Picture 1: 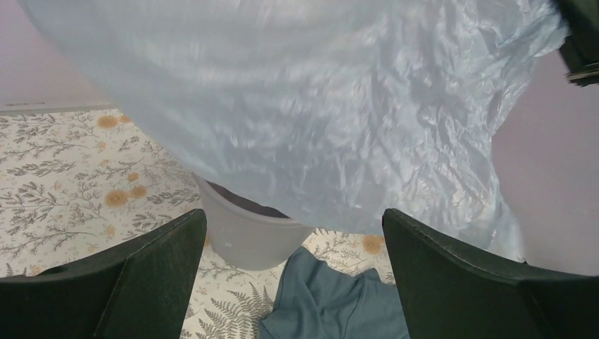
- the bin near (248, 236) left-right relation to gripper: left
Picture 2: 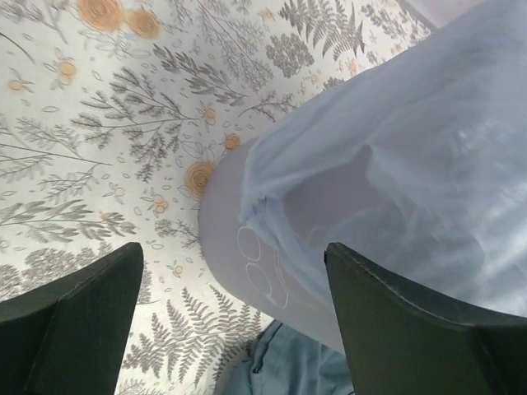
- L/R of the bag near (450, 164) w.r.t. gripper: right
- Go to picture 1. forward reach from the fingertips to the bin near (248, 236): 114 millimetres
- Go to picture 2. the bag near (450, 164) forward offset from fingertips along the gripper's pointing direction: 8 millimetres
